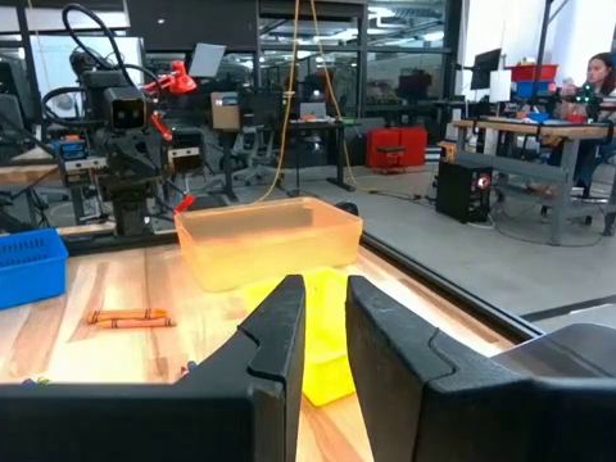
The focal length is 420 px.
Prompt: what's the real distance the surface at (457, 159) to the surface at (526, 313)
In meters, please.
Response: Looks like 2.042 meters.

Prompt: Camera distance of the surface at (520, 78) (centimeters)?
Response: Estimated at 374.6 centimeters.

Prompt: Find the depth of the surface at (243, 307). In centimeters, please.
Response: Roughly 51.1 centimeters from the viewpoint.

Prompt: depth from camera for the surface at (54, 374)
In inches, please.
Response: I'd estimate 15.2 inches.

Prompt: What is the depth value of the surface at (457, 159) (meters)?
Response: Maybe 3.912 meters.

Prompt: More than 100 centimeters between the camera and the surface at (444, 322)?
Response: No

